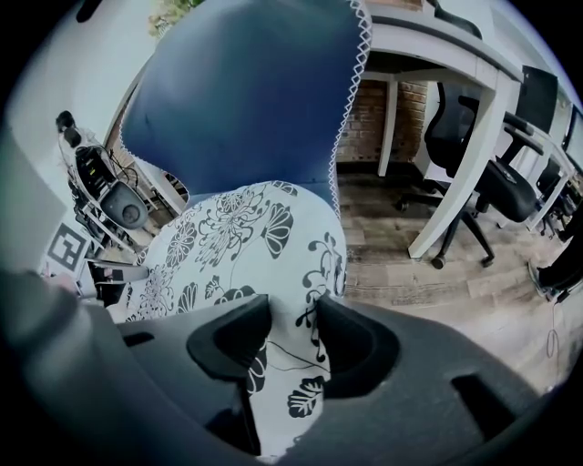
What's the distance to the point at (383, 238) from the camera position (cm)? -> 64.0 centimetres
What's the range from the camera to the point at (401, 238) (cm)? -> 61.0 centimetres
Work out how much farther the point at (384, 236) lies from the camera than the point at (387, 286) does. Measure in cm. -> 13.2 centimetres
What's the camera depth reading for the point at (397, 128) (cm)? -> 67.1 centimetres
